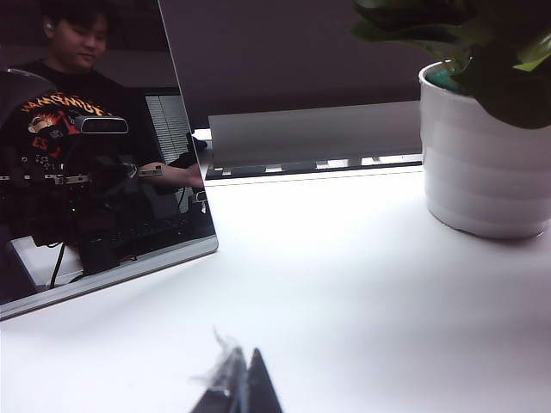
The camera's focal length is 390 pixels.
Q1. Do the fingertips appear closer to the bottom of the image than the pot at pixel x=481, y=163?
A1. yes

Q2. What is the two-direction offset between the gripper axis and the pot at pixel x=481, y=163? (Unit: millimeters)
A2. 166 mm to the right / 42 mm down

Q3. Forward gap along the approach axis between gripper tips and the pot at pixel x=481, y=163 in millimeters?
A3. 229 mm

